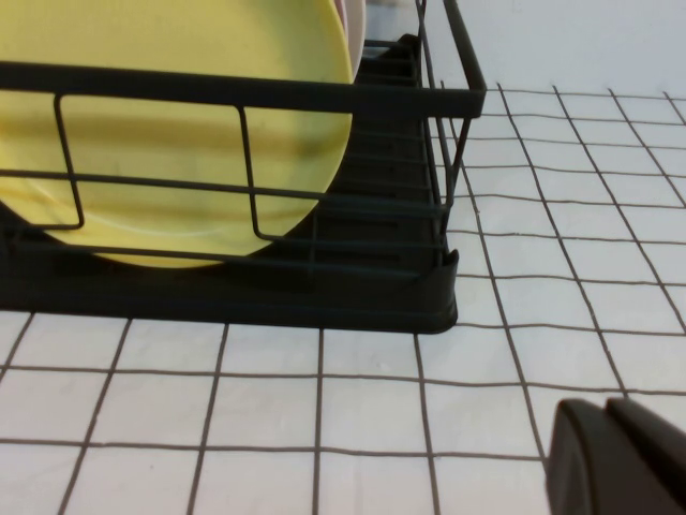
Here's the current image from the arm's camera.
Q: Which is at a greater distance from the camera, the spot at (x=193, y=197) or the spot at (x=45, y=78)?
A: The spot at (x=193, y=197)
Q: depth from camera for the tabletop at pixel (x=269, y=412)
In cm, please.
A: 31.1 centimetres
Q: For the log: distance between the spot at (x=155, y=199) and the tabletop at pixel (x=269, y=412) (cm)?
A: 13.4 centimetres
